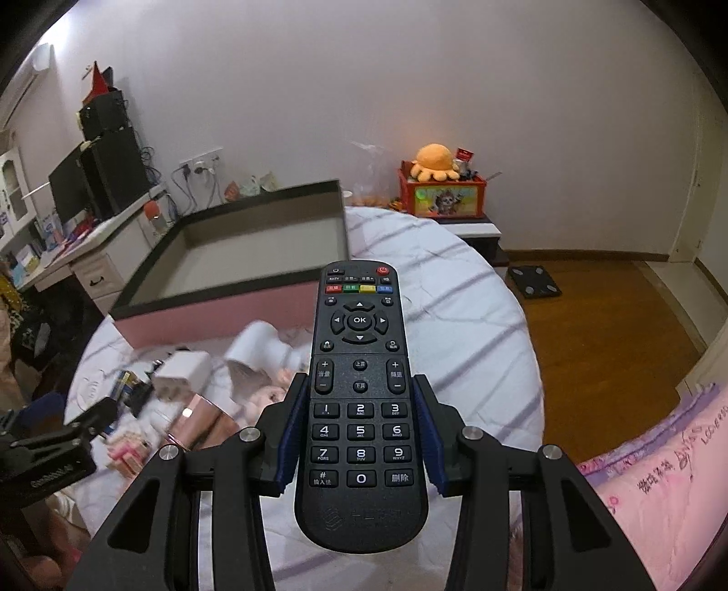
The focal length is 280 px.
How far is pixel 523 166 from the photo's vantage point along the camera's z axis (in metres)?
1.07

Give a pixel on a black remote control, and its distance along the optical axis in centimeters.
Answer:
[360,387], 11.0 centimeters

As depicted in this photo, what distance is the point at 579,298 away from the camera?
1.20 metres

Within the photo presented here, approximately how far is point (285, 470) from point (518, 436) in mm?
165

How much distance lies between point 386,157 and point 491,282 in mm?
1022

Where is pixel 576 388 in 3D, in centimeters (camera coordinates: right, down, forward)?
(89.3, 31.2, 86.2)

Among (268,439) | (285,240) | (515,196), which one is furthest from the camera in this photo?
(515,196)

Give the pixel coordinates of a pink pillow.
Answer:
(660, 478)

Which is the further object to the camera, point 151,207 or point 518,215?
point 518,215

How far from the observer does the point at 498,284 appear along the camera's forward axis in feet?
0.90

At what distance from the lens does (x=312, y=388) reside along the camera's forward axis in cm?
10.8

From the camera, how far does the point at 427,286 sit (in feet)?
0.91

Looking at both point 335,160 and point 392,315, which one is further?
point 335,160

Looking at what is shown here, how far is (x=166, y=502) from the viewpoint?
0.04m

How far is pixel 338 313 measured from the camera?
136mm

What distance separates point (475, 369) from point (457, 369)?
0.01 meters

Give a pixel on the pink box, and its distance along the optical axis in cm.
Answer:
(219, 314), 24.0 cm

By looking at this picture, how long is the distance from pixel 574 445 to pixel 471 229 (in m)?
0.92

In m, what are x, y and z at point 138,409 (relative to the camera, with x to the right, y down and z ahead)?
(-0.211, 0.094, 0.196)

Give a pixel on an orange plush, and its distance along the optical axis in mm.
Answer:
(436, 160), 921 mm

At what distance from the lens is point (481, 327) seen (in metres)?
0.23
